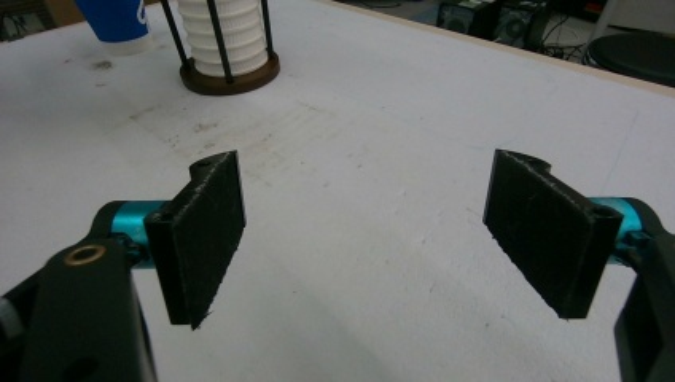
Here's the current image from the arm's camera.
Which is nearer to the camera, would you say: pixel (395,32) or pixel (392,89)?
pixel (392,89)
Which is nearer to the camera, would you say: pixel (371,121) or pixel (48,269)?
pixel (48,269)
Which is nearer to the camera, would you say: pixel (177,366) or pixel (167,274)?
pixel (167,274)
Can you tell how far pixel (156,171) is from the camera? Round it.
about 27 centimetres
